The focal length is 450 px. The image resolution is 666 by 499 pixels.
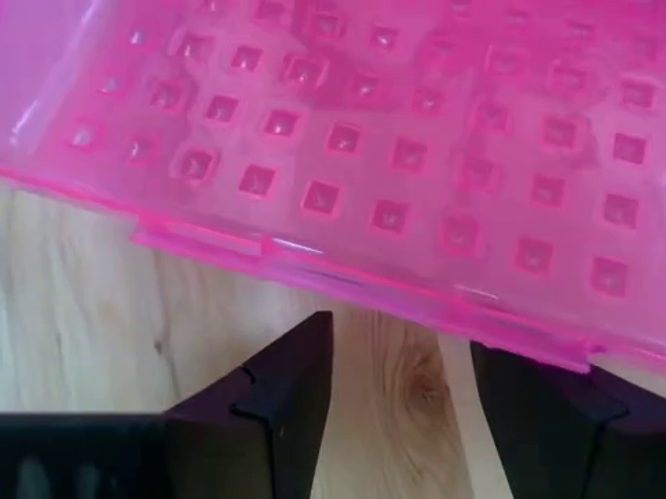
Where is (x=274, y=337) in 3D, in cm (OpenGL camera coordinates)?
(-1.7, -2.6, -13.3)

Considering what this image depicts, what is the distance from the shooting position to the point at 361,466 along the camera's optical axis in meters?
0.12

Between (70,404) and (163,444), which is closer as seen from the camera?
(163,444)

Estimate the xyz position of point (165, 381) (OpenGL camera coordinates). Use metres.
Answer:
(-0.049, -0.039, -0.134)

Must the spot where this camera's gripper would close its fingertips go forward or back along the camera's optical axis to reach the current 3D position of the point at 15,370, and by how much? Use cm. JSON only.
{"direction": "forward", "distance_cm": 3.2}

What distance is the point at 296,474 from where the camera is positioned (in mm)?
72

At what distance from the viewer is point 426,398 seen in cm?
12.5

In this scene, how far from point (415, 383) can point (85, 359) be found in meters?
0.10

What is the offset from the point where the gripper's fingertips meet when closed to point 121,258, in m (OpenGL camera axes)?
(-0.082, 0.017, -0.034)

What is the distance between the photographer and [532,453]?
7.3cm

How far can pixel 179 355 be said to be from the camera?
13.5cm

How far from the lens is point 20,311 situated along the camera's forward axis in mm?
143

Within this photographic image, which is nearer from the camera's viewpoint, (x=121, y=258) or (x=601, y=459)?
(x=601, y=459)

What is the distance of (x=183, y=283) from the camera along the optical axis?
13.8 centimetres

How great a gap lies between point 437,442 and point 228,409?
0.08m

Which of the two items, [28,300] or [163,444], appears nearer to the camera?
[163,444]

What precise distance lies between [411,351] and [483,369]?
35 mm

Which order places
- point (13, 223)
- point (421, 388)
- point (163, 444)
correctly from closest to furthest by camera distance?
1. point (163, 444)
2. point (421, 388)
3. point (13, 223)

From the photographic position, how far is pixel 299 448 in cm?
7.3

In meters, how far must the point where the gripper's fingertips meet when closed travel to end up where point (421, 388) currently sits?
0.03

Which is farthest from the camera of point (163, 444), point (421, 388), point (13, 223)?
point (13, 223)

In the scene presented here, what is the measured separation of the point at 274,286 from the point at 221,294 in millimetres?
16

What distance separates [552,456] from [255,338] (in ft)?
0.29

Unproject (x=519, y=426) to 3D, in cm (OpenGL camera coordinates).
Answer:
(3.3, -3.2, -7.7)

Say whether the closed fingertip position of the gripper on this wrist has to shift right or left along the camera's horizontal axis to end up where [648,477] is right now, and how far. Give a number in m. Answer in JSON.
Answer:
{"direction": "right", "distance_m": 0.017}

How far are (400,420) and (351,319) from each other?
0.103 ft

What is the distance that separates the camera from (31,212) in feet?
0.48
